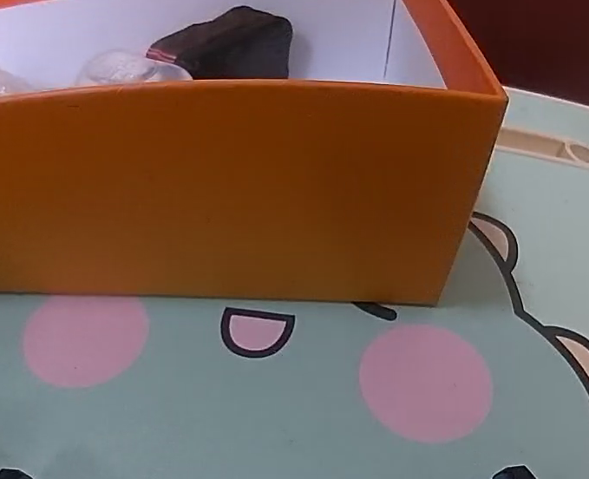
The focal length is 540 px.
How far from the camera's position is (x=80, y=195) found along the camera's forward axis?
0.119 meters

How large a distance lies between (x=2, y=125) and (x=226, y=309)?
0.249 feet

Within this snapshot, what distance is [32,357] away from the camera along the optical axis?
5.12 inches

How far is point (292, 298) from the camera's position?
0.476 feet

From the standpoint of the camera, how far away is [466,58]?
0.397ft

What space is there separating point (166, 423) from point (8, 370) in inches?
1.90

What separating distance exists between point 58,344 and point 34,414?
22 millimetres

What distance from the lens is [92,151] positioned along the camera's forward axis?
10.9 cm

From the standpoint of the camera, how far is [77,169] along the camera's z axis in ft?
0.370

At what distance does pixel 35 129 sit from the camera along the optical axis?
0.106 m

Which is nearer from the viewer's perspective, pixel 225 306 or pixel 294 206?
pixel 294 206

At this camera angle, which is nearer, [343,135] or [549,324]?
[343,135]

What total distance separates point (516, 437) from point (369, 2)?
0.165m

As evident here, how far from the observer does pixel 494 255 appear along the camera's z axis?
0.541 feet

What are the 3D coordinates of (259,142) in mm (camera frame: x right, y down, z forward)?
(-7, -19, 105)

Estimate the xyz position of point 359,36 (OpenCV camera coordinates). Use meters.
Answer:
(0.027, -0.084, 0.207)

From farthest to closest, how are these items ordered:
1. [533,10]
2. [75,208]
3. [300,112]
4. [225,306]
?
[533,10] > [225,306] > [75,208] > [300,112]

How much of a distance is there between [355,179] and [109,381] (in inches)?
3.05

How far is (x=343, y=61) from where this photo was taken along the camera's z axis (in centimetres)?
21.6

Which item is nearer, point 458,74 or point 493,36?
point 458,74

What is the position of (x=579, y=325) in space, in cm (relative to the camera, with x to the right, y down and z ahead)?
(8.8, 2.3, 14.6)

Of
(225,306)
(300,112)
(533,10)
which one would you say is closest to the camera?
(300,112)

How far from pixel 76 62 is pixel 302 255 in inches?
6.61
